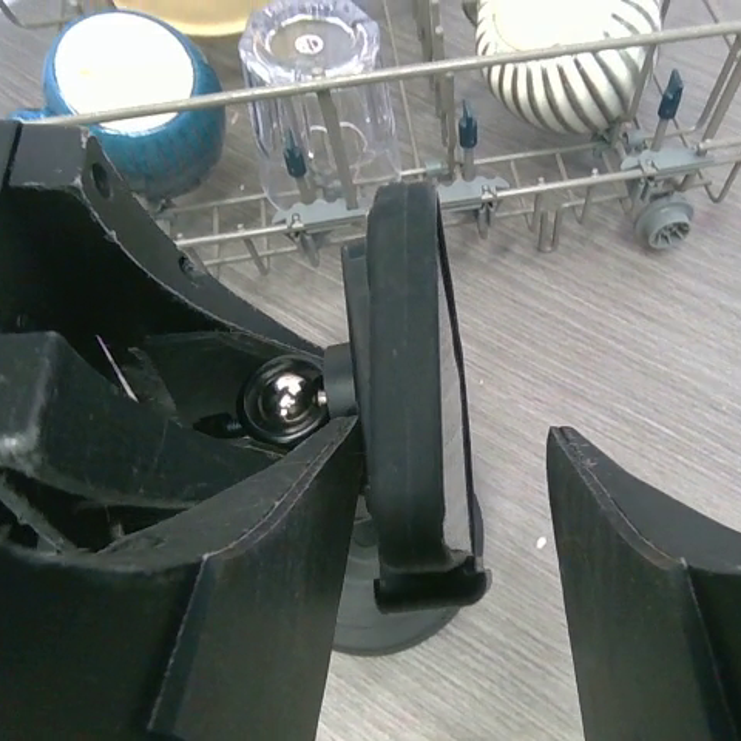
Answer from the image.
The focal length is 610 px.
Query: Moving the blue mug near (x=111, y=60) the least distance sideways to touch a side border, which border, right or left, would it touch?
[A] left [B] right
Result: A
Query: Where should a robot be, left or right of the dish rack near (x=653, y=161), to pull it away from the side edge of the picture it's nearest?
[A] left [B] right
Result: A
